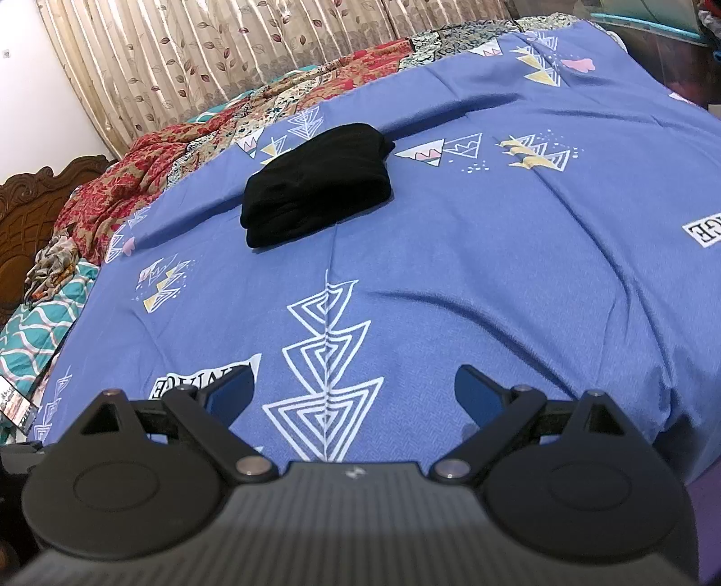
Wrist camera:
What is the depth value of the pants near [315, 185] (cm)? 40.1 centimetres.
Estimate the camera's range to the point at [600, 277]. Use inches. 7.9 inches.
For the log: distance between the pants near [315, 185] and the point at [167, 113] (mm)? 1367 millimetres.
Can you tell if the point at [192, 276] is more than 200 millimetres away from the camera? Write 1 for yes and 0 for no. 1
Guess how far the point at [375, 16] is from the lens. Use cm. 102.3 centimetres.
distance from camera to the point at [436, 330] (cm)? 23.7 centimetres.
